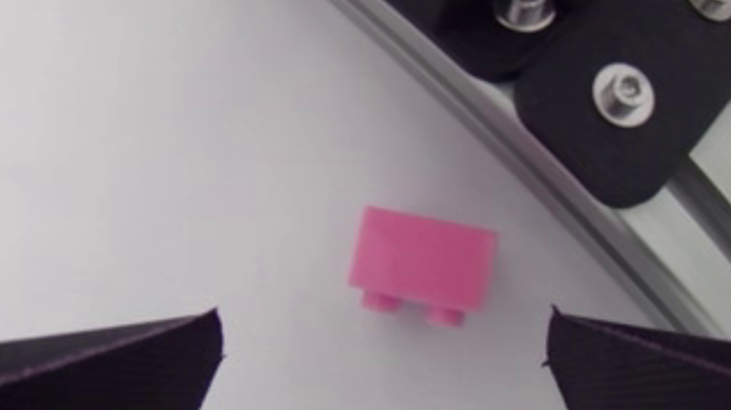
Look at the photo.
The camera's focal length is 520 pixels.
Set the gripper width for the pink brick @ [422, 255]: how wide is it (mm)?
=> The pink brick @ [422, 255] is roughly 20 millimeters across.
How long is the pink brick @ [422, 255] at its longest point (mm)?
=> The actual length of the pink brick @ [422, 255] is close to 32 millimeters.
